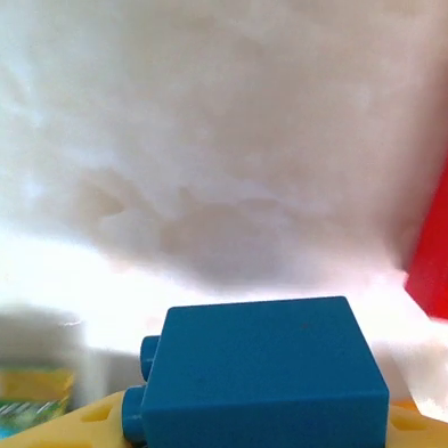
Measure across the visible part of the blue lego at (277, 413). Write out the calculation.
Real size ≈ 4.3 cm
Endpoints: (123, 413), (387, 413)
Size in the image = 387 - 123 = 264 px
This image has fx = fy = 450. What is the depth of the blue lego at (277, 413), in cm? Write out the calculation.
Distance = focal length * real size / size in the image = 450 * 4.3 / 264 = 7.3 cm
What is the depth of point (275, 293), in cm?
13.1
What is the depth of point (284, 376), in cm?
7.2
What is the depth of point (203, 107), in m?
0.115
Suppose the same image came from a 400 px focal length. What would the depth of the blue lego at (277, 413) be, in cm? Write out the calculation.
Distance = focal length * real size / size in the image = 400 * 4.3 / 264 = 6.5 cm
